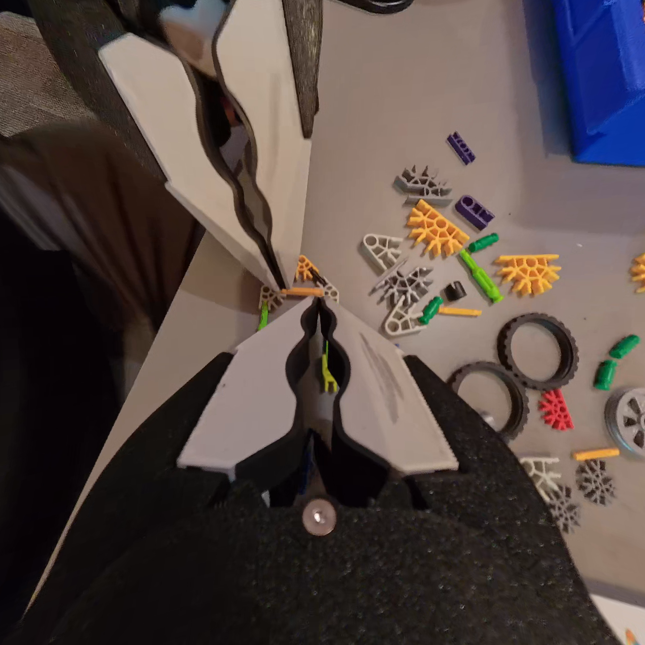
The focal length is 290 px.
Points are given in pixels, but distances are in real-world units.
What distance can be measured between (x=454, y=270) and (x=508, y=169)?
83mm

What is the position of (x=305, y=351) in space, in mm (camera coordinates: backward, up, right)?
(-103, -11, -6)

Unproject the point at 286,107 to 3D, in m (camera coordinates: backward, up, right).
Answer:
(-0.109, 0.078, -0.013)

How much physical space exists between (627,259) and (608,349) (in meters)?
0.063

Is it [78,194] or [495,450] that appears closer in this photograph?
[495,450]

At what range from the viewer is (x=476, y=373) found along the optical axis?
0.166m

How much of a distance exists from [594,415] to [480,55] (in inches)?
9.86

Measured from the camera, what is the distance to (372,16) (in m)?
0.212

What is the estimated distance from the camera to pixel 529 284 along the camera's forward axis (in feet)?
0.569

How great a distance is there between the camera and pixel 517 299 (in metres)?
0.177

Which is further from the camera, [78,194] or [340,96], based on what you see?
[78,194]

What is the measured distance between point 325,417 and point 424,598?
115mm

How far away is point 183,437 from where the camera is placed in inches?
2.68

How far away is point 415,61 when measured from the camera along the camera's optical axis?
0.207 m

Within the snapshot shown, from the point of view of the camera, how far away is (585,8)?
177 mm

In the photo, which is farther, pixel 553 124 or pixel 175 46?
pixel 553 124

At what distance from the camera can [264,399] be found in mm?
79
